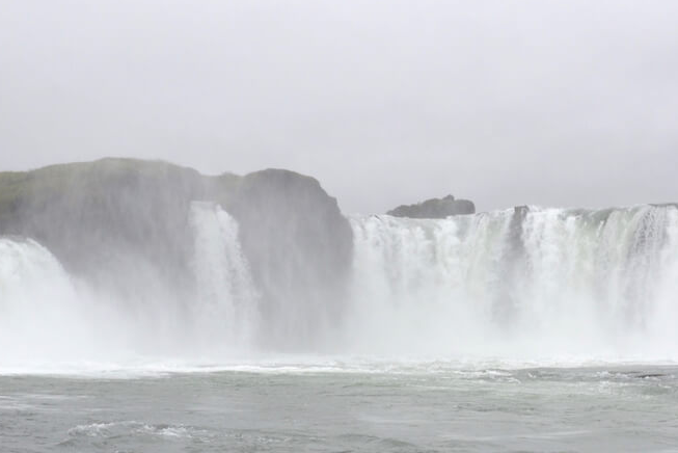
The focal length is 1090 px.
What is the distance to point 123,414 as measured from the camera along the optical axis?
68.5 ft

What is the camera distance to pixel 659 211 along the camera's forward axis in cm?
4874

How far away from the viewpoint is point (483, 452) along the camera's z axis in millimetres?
14728

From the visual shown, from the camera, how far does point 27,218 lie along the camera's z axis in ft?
200

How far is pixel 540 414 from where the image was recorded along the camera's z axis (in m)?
20.1

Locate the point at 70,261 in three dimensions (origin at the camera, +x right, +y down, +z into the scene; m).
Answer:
(-12.91, 1.82, 55.74)

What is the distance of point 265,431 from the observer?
17.9 metres

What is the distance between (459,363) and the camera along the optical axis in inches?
1587

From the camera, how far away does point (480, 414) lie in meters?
20.2

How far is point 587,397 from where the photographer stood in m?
23.8
